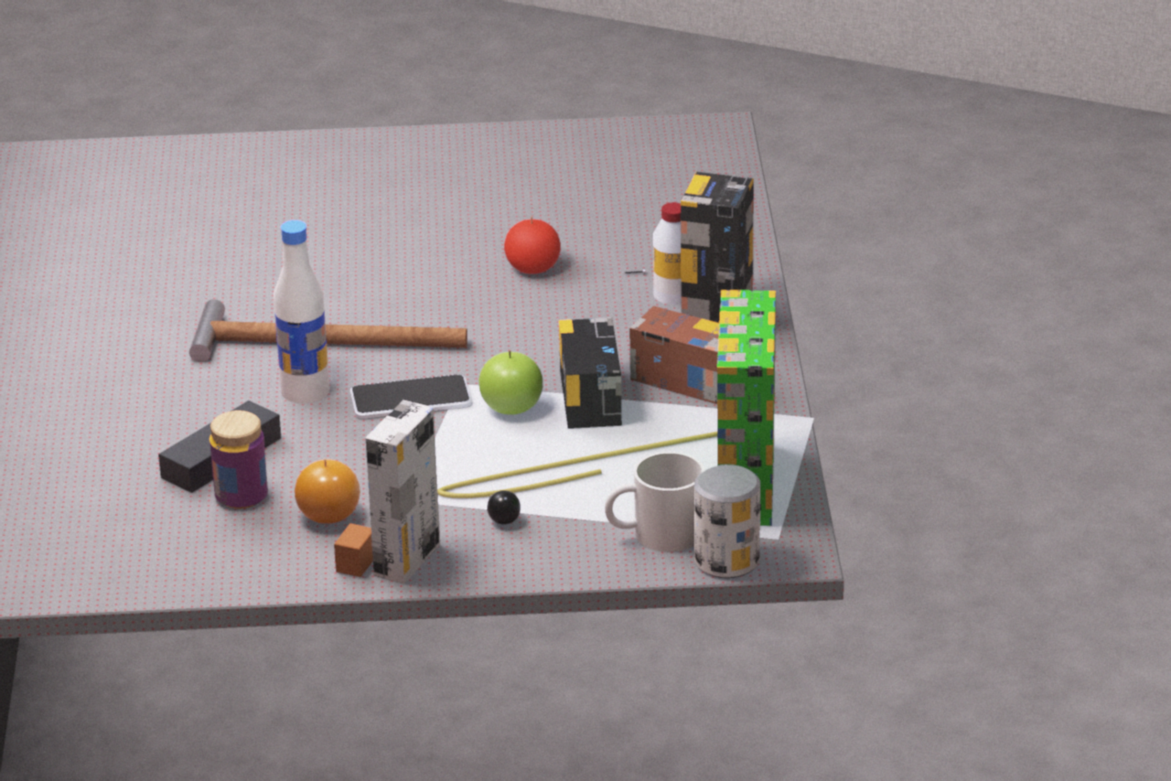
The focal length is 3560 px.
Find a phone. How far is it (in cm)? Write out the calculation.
Position in the image: (411, 390)
Edges: (352, 402), (468, 390)
Size in the image = sqrt((468 - 352)^2 + (402 - 390)^2) = 117 px
True size ≈ 14.2 cm
Distance = focal length * true size / size in the image = 3560 * 14.2 / 117 = 432.1 cm
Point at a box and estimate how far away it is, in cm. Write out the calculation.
Position in the image: (590, 373)
Edges: (560, 374), (620, 371)
Size in the image = sqrt((620 - 560)^2 + (374 - 371)^2) = 60 px
True size ≈ 7.2 cm
Distance = focal length * true size / size in the image = 3560 * 7.2 / 60 = 427.2 cm
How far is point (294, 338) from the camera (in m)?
4.302
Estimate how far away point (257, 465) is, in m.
4.131
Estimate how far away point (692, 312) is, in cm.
444.4
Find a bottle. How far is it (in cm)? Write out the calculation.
Position in the image: (668, 255)
Edges: (666, 203), (666, 303)
Size in the image = 303 - 203 = 100 px
True size ≈ 13.3 cm
Distance = focal length * true size / size in the image = 3560 * 13.3 / 100 = 473.5 cm
